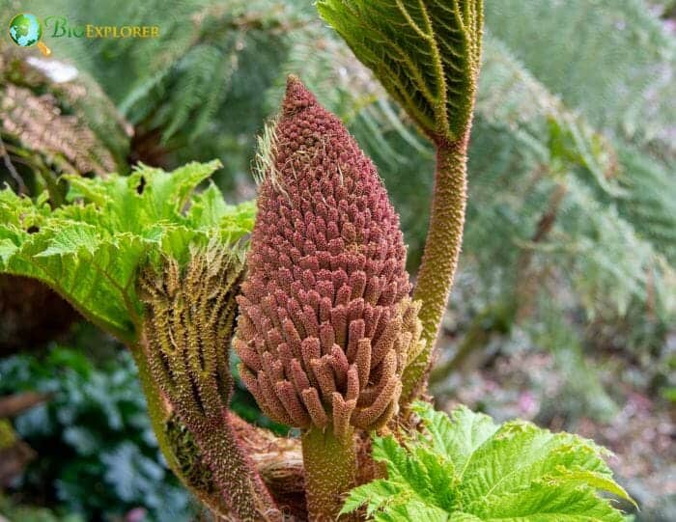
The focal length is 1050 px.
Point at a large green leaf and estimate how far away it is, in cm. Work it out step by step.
Location: (488, 474)
Edges: (354, 489), (623, 489)
Size in the image = 623 - 354 = 269 px
Actual size: about 25.6 cm
Depth = focal length * actual size / size in the image = 1050 * 25.6 / 269 = 99.9 cm
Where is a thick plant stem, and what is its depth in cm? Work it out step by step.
Location: (438, 255)
Edges: (408, 403), (467, 131)
Size in the image = sqrt((467 - 408)^2 + (403 - 131)^2) = 278 px
Actual size: about 28.8 cm
Depth = focal length * actual size / size in the image = 1050 * 28.8 / 278 = 108.8 cm
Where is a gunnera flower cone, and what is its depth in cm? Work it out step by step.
Location: (323, 297)
Edges: (299, 81), (334, 513)
Size in the image = sqrt((334 - 299)^2 + (513 - 81)^2) = 433 px
Actual size: about 39.9 cm
Depth = focal length * actual size / size in the image = 1050 * 39.9 / 433 = 96.8 cm
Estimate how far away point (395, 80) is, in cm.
106.4
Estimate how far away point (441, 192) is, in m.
1.077
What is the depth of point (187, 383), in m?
1.054
